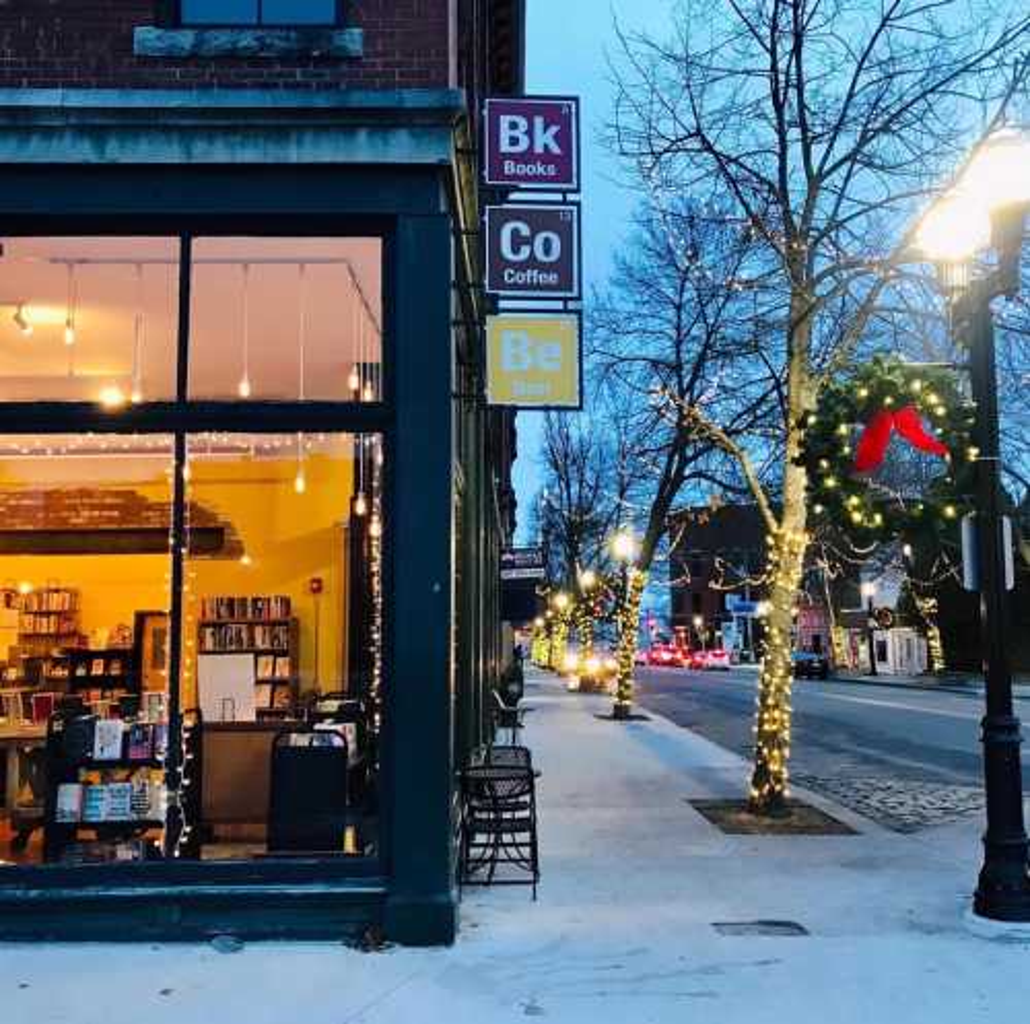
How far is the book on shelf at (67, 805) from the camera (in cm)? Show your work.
Edge pixels: (70, 783), (68, 823)
Real size ≈ 27.4 cm
Size in the image = √((70 − 68)² + (823 − 783)²) = 40 px
Focal length ≈ 1170 px
Depth = focal length × real size / size in the image = 1170 × 27.4 / 40 = 801.5 cm
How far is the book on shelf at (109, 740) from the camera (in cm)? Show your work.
Edge pixels: (108, 719), (108, 761)
Real size ≈ 29.8 cm
Size in the image = 761 − 719 = 42 px
Depth = focal length × real size / size in the image = 1170 × 29.8 / 42 = 830.1 cm
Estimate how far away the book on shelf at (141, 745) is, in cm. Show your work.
Edge pixels: (139, 722), (139, 761)
Real size ≈ 27.1 cm
Size in the image = 761 − 722 = 39 px
Depth = focal length × real size / size in the image = 1170 × 27.1 / 39 = 813.0 cm
